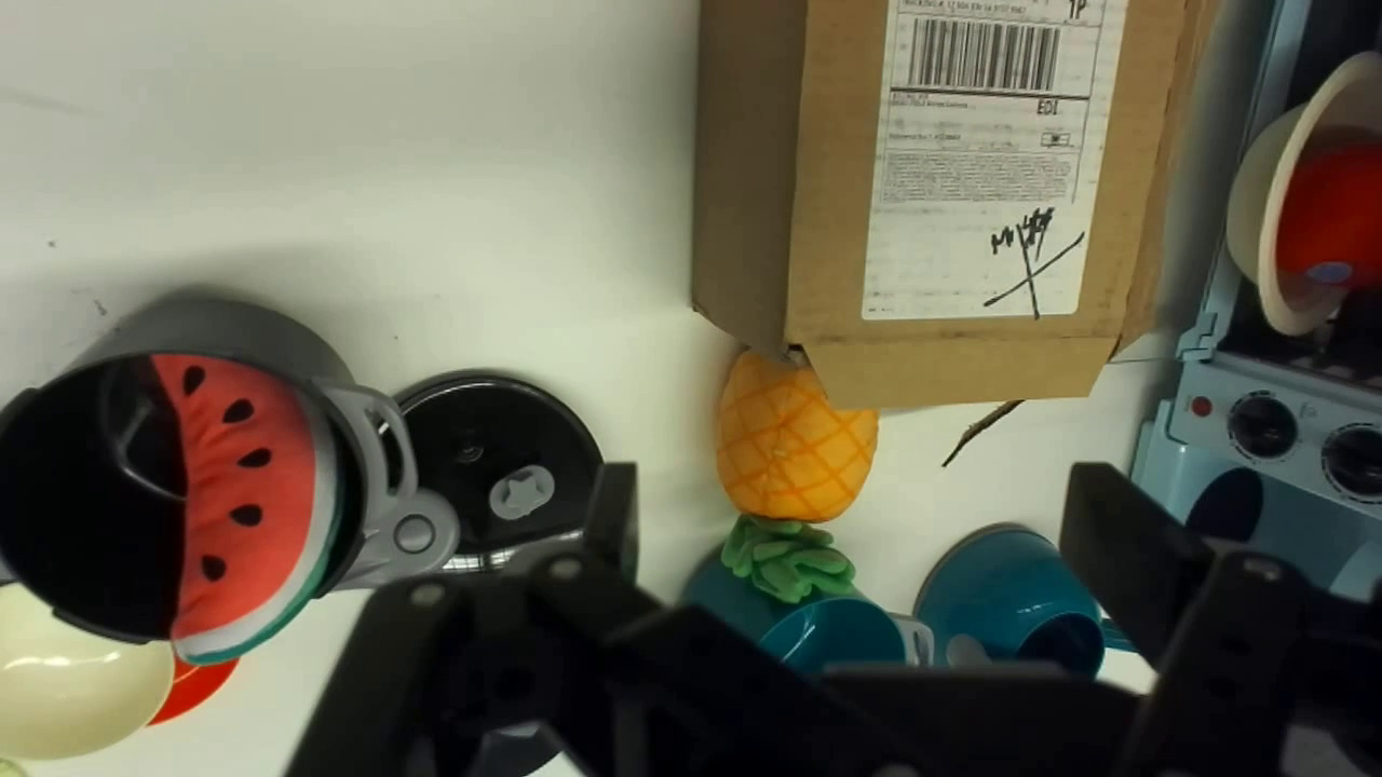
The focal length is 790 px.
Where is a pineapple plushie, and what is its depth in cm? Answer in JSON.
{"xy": [794, 446], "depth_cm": 36.4}
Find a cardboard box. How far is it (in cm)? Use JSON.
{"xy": [789, 154], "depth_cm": 28.9}
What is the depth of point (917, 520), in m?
0.514
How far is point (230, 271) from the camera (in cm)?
32.1
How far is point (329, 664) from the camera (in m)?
0.392
